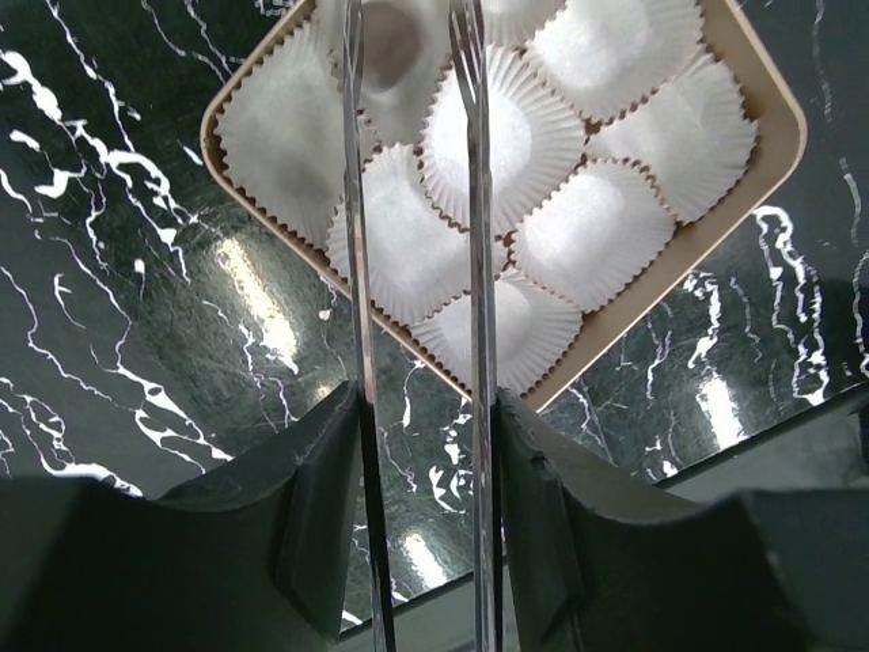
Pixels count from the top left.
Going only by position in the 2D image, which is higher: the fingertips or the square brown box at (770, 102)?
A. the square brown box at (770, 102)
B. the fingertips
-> A
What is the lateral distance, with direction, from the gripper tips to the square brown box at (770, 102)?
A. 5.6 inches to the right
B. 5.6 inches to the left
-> A
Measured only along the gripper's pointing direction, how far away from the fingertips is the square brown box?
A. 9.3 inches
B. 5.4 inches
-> B
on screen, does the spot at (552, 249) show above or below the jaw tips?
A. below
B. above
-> B
